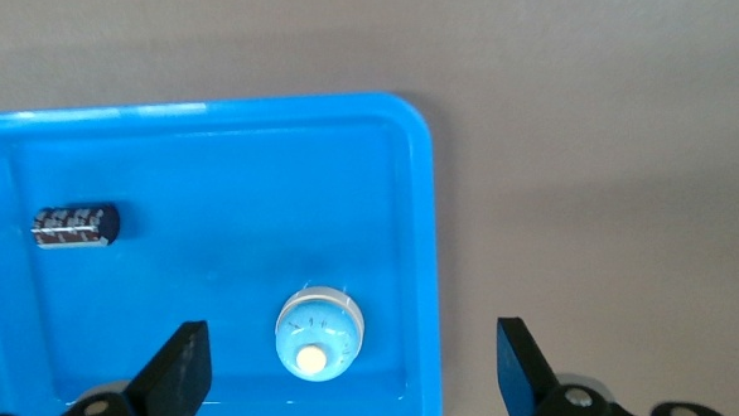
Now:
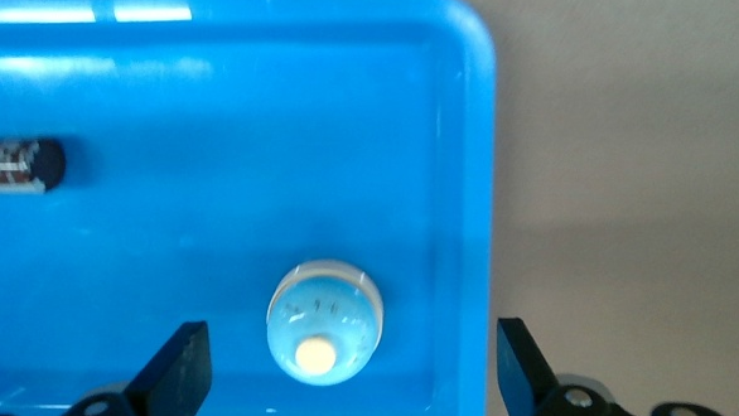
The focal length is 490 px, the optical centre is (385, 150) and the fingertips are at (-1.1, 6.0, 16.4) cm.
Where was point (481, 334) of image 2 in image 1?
[434, 339]
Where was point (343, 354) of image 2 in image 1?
[332, 358]
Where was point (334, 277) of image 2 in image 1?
[324, 300]
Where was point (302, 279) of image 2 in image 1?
[299, 302]
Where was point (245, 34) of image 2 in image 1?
[248, 124]
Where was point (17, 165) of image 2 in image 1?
[88, 227]
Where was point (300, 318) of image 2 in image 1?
[299, 332]
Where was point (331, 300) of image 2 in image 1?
[321, 318]
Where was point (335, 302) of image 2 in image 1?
[324, 319]
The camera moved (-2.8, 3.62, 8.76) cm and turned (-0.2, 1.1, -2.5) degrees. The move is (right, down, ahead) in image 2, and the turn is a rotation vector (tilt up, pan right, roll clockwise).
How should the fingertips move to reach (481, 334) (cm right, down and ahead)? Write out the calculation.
In image 1: (434, 339)
Lens distortion: small
Without the rotation = (434, 339) rotated by (0.2, -1.1, 2.5) degrees = (416, 338)
Parallax in x = 416 - 481 = -65 px
Pixels from centre = 416 - 385 = 31 px
Depth = (focal length * move right - pixels from centre * move ahead) / parallax = (490 * (-2.8) - 31 * 8.76) / (-65) = (-1372 - 271.56) / (-65) = -1643.56 / (-65) = 25.3 cm
Right of the camera = (x - centre x) * depth / focal length = (481 - 385) * 25.3 / 490 = 5.0 cm
Down from the camera = (y - centre y) * depth / focal length = (334 - 150) * 25.3 / 490 = 9.5 cm
Offset = (right, down, depth) - fingertips = (5.0, 9.5, 25.3) - (-1.1, 6.0, 16.4) = (6.1, 3.5, 8.9) cm
Between the fingers? no
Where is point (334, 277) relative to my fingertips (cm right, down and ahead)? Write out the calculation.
In image 1: (324, 300)
Lens distortion: small
Without the rotation = (324, 300) rotated by (0.2, -1.1, 2.5) degrees = (308, 296)
Parallax in x = 308 - 334 = -26 px
Pixels from centre = 308 - 385 = -77 px
Depth = (focal length * move right - pixels from centre * move ahead) / parallax = (490 * (-2.8) - (-77) * 8.76) / (-26) = (-1372 - (-674.52)) / (-26) = -697.48 / (-26) = 26.8 cm
Right of the camera = (x - centre x) * depth / focal length = (334 - 385) * 26.8 / 490 = -2.8 cm
Down from the camera = (y - centre y) * depth / focal length = (277 - 150) * 26.8 / 490 = 6.9 cm
Offset = (right, down, depth) - fingertips = (-2.8, 6.9, 26.8) - (-1.1, 6.0, 16.4) = (-1.7, 0.9, 10.4) cm
Between the fingers? no
